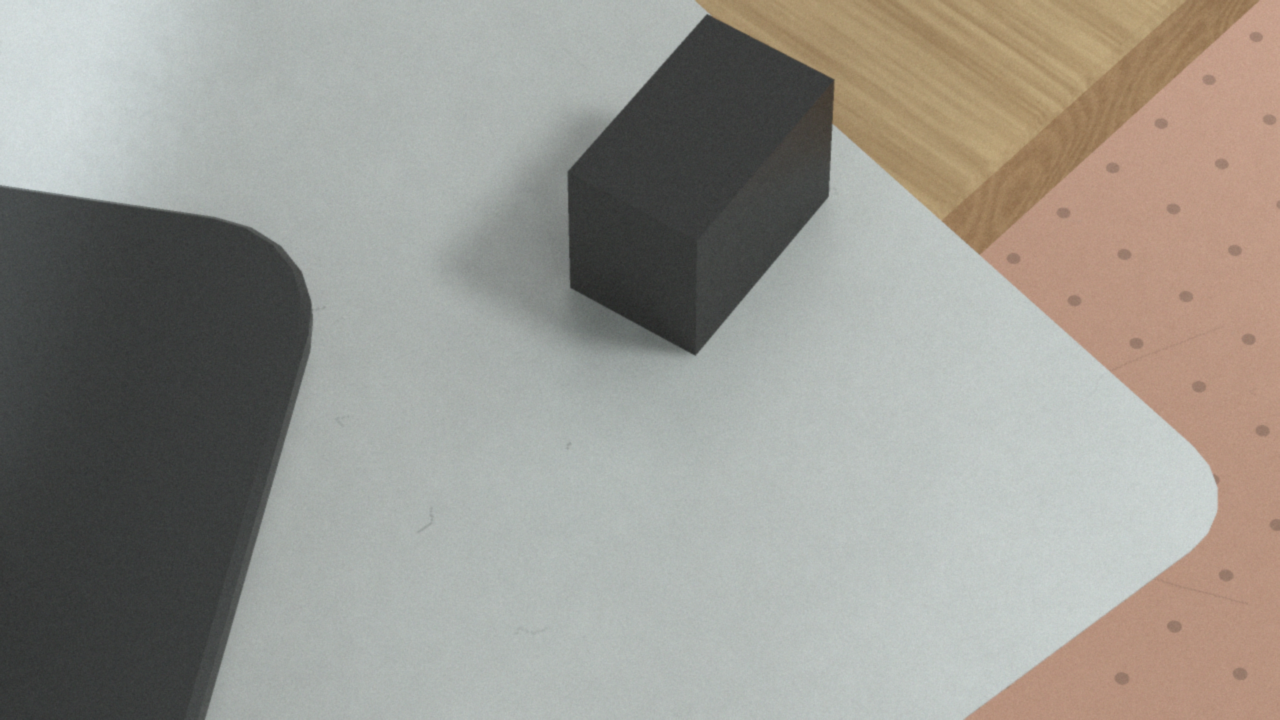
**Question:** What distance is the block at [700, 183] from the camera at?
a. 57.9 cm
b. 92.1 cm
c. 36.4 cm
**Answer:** b

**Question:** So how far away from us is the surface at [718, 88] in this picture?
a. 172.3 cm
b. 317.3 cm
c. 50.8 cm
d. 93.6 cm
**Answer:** d

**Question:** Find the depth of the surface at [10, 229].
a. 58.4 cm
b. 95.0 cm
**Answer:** b

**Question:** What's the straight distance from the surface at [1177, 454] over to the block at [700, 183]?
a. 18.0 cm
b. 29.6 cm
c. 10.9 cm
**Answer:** c

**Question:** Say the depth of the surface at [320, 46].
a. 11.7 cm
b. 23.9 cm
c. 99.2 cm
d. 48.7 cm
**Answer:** c

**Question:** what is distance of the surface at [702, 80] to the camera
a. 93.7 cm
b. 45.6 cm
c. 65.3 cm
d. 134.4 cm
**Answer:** a

